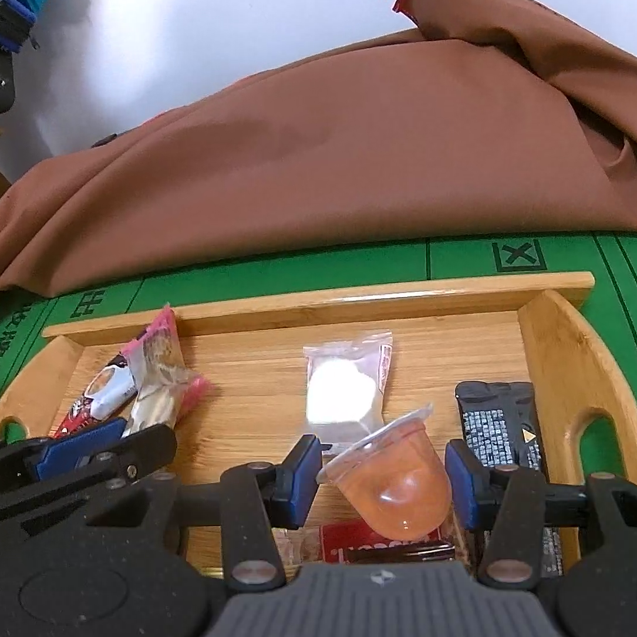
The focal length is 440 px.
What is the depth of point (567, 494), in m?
0.09
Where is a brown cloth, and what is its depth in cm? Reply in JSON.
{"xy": [498, 116], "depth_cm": 28.6}
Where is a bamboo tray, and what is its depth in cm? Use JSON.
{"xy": [485, 328], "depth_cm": 22.2}
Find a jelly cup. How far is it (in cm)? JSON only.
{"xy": [394, 479], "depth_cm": 12.7}
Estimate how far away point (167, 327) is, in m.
0.22
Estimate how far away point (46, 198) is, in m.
0.30
